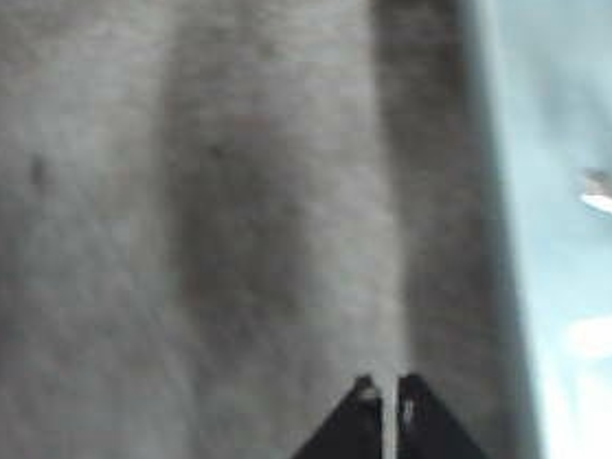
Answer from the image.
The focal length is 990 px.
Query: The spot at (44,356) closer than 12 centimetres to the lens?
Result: No.
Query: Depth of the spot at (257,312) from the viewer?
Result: About 16.8 centimetres.
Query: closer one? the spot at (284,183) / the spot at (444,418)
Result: The spot at (444,418).
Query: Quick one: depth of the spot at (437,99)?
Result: About 18.8 centimetres.
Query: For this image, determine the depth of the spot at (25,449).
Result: About 15.2 centimetres.
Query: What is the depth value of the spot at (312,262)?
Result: About 17.4 centimetres.
